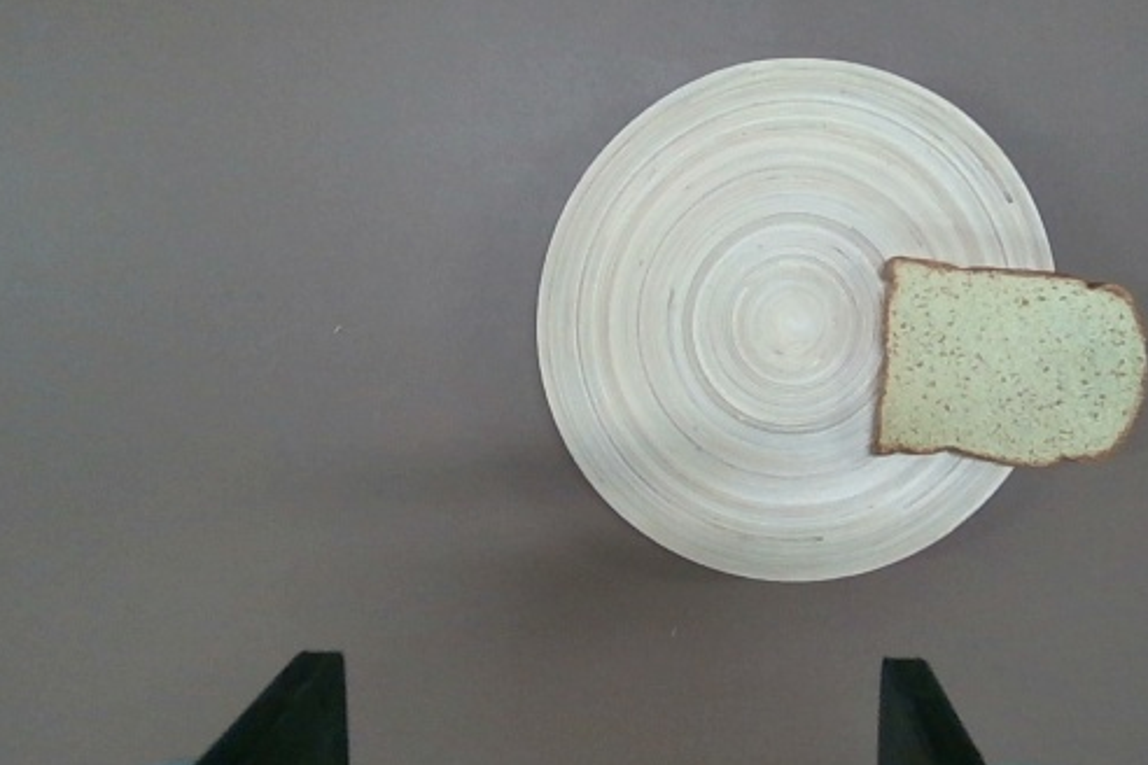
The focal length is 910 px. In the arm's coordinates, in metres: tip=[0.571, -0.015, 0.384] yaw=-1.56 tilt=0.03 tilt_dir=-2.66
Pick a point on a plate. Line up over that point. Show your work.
Plate: pixel (747, 439)
Spot straight below the gripper: (650, 366)
Error right in the picture ≈ 0.058 m
Error up in the picture ≈ -0.046 m
Picture right, in the arm's axes = (cos(yaw), sin(yaw)) = (cos(-1.56), sin(-1.56)) = (0.011, -1.000)
Picture up, in the arm's axes = (-sin(yaw), cos(yaw)) = (1.000, 0.011)
Move = error right × picture right + error up × picture up = 0.058 × (0.011, -1.000) + (-0.046) × (1.000, 0.011) = (-0.045, -0.059) m
Goal = tip + move = (0.571, -0.015) + (-0.045, -0.059) = (0.526, -0.074) m
Length of the move = √((-0.045)² + (-0.059)²) = 0.074 m
Lined up before the move (within 0.02 m)? 0.074 ≥ 0.02, so no
